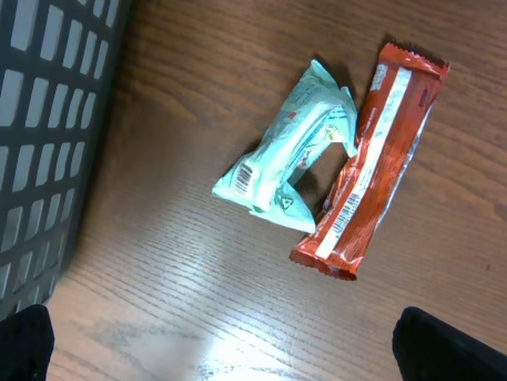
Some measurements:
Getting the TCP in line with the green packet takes 6.3 centimetres to the right and 1.4 centimetres up.
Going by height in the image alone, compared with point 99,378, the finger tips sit higher.
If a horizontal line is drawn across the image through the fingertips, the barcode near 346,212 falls above it.
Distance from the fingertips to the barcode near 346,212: 19.2 centimetres.
